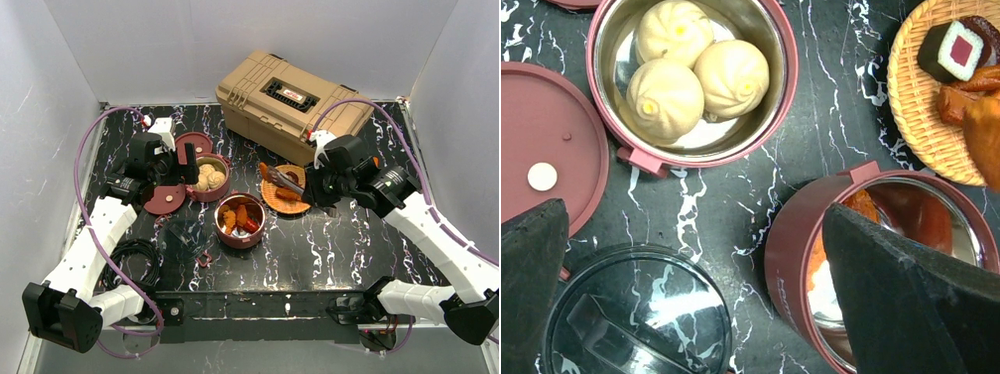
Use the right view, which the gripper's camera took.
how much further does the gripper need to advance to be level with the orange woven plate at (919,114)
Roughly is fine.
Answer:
Roughly 187 millimeters
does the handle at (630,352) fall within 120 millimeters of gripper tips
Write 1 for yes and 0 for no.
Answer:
0
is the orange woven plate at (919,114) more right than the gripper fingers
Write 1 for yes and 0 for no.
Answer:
1
